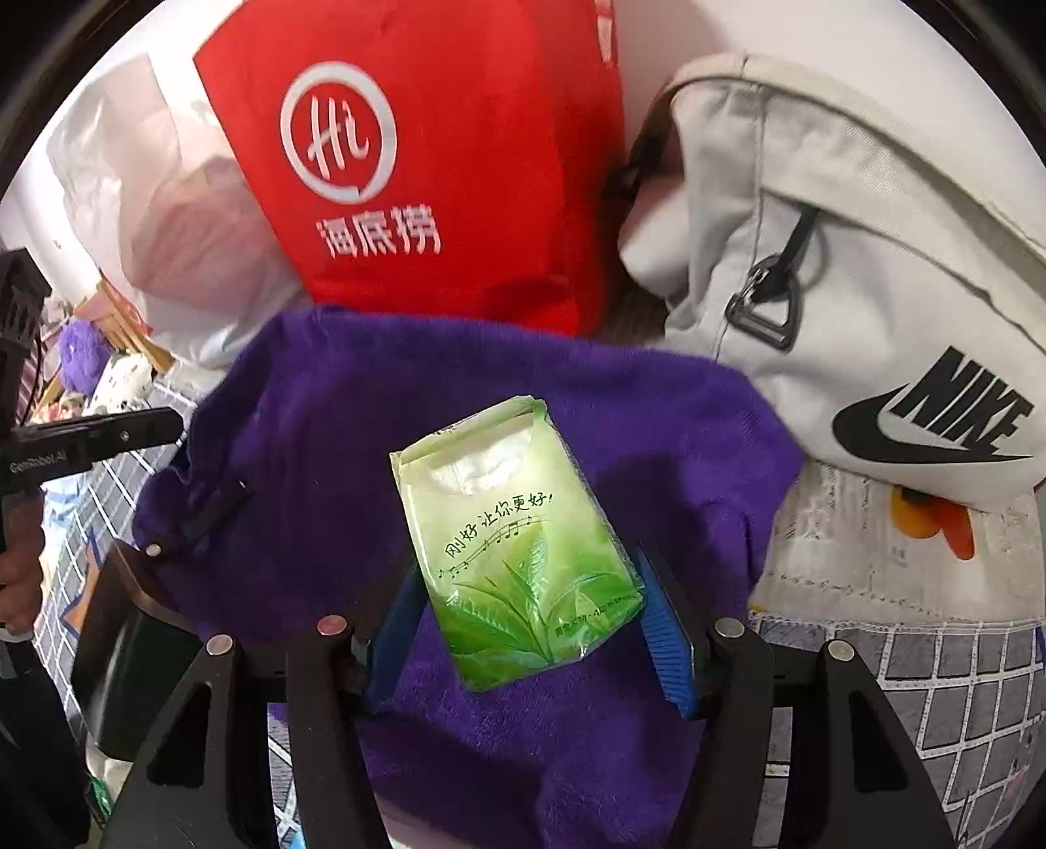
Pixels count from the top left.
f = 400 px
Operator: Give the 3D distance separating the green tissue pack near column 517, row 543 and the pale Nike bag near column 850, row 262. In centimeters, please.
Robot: 15.8 cm
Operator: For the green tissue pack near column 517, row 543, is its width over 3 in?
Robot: nope
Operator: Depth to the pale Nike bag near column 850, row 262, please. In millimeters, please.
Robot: 106 mm
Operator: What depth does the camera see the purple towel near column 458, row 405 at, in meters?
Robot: 0.221 m
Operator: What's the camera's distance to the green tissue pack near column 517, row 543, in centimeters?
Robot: 9.7 cm
